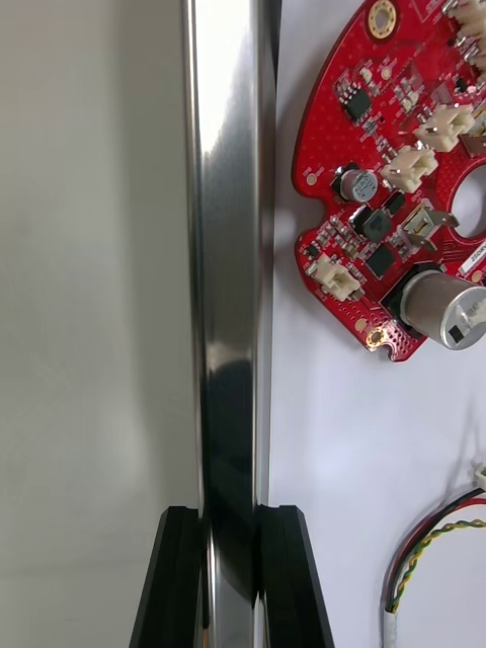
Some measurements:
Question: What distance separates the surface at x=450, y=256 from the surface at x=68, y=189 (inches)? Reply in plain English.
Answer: The distance is about 4.2 inches.

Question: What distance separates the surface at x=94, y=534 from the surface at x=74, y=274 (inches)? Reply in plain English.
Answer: The distance is about 3.3 inches.

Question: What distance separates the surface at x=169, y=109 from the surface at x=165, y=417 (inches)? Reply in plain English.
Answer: The distance is about 3.2 inches.

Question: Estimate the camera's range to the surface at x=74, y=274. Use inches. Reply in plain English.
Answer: It's about 4.0 inches away.

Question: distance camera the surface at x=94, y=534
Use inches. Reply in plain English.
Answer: It's about 4.9 inches away.

